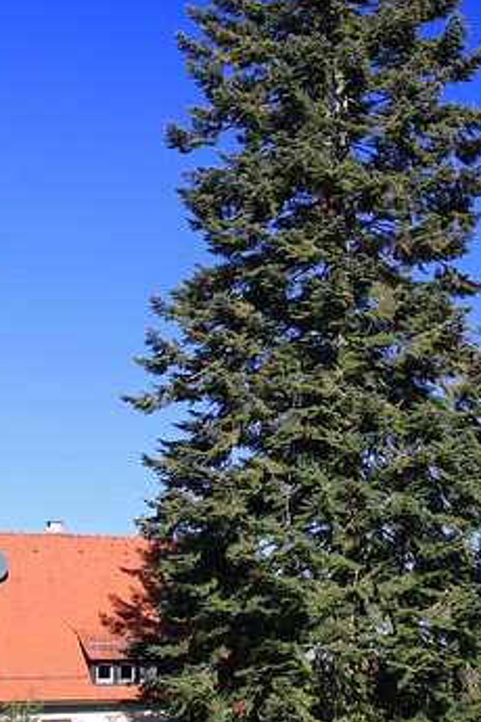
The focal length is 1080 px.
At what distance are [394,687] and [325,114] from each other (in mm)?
12276

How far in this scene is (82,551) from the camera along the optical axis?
4106 cm

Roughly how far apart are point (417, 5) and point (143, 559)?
2373 centimetres

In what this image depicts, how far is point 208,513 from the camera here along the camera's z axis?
22.3 meters

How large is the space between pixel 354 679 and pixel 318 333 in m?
7.07

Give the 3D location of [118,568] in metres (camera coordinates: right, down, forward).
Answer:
(-4.55, 7.72, 40.86)

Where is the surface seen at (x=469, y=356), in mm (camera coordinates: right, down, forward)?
(5204, -98, 24242)

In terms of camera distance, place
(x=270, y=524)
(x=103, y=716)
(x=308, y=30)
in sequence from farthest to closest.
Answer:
(x=103, y=716)
(x=308, y=30)
(x=270, y=524)

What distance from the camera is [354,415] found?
70.8ft

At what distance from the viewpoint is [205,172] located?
81.2ft

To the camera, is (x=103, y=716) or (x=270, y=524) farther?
(x=103, y=716)

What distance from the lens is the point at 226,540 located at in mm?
22983

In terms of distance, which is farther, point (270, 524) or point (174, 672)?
point (174, 672)

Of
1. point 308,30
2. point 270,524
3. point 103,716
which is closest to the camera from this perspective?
point 270,524

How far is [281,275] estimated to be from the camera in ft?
74.6

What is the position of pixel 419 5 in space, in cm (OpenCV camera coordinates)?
(414, -823, 2442)

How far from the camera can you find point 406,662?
67.3 feet

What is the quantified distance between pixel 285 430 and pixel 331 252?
3966 millimetres

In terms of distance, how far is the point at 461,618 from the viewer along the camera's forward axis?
21.4 m

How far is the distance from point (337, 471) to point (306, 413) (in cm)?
151

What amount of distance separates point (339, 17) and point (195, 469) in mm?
10717

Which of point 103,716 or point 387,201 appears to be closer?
point 387,201

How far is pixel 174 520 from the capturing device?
22936 mm
